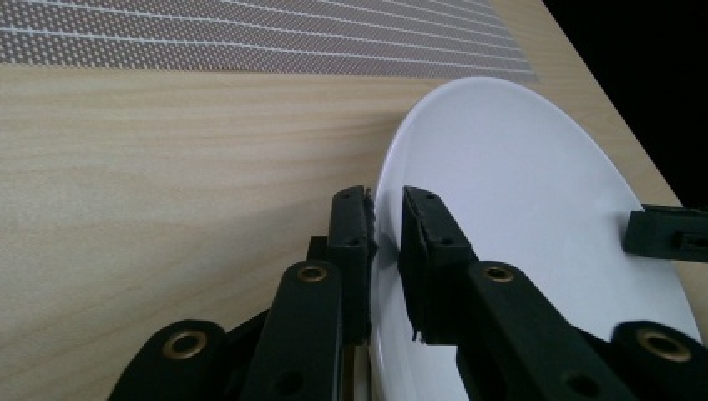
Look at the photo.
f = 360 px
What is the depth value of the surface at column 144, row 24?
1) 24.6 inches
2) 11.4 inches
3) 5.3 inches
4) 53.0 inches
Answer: 3)
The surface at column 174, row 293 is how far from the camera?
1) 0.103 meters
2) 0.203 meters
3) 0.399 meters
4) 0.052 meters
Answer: 1)
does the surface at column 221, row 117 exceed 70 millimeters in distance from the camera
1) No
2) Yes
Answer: 2)
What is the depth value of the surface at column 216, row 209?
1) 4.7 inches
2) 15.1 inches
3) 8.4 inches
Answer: 1)
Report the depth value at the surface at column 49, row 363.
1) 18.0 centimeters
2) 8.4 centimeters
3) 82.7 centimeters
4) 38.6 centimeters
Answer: 2)
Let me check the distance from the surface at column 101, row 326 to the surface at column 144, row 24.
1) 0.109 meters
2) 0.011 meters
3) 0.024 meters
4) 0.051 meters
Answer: 1)
